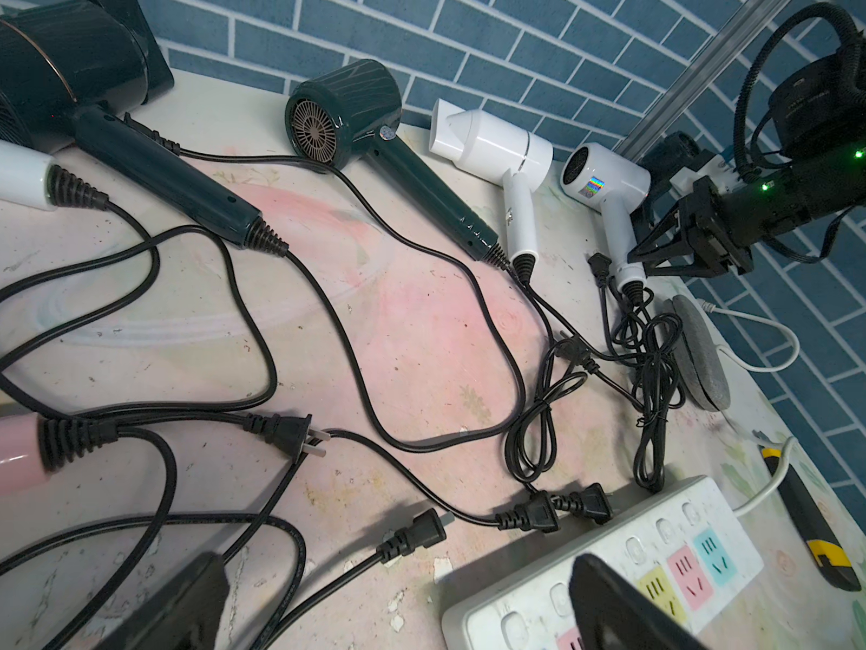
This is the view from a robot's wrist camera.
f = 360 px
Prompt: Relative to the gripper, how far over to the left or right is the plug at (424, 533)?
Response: right: 1.5 centimeters

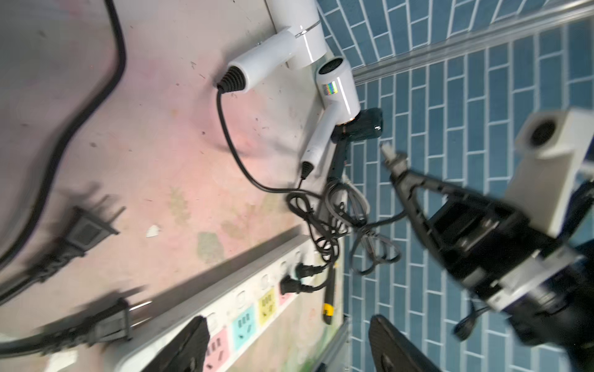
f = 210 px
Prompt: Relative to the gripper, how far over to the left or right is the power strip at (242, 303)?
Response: left: 5.3 centimeters

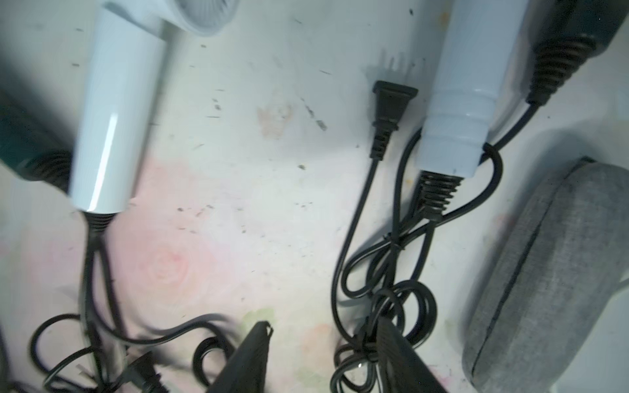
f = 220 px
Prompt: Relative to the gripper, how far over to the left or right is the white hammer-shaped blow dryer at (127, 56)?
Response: left: 11.5 centimeters

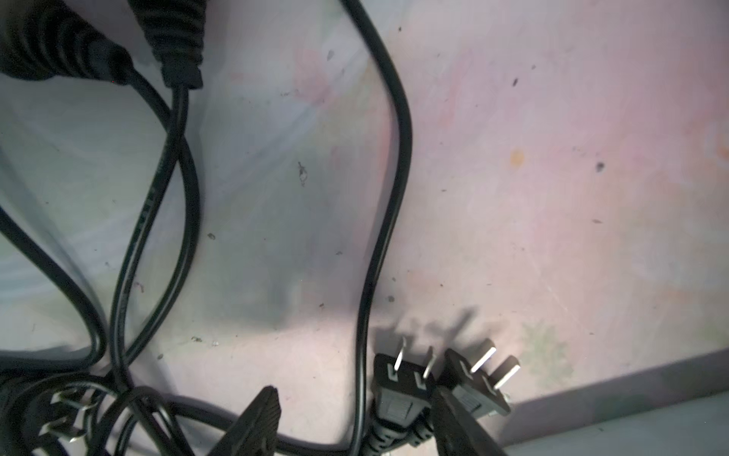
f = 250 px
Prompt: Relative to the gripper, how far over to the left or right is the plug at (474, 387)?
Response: right: 5.0 centimeters

